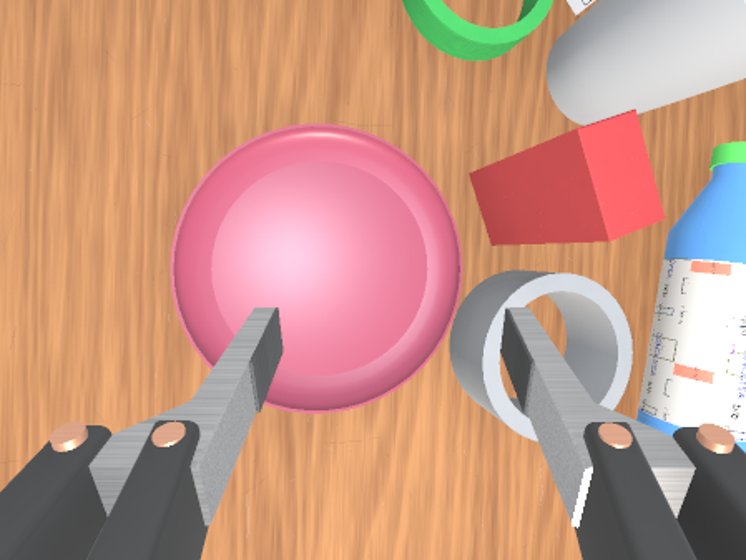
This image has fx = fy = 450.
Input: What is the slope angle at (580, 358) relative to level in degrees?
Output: 90
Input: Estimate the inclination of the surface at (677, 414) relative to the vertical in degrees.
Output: 23
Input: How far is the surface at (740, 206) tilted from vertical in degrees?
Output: 44
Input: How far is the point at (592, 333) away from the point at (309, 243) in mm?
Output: 183
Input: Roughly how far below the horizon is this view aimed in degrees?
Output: 78
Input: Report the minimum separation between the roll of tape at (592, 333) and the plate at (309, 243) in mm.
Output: 7
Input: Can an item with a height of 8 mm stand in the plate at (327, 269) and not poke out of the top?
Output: Yes.
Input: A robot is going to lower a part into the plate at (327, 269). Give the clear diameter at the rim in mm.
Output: 160
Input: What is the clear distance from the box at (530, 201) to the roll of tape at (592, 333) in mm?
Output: 19
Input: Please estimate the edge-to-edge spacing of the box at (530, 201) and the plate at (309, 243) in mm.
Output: 25
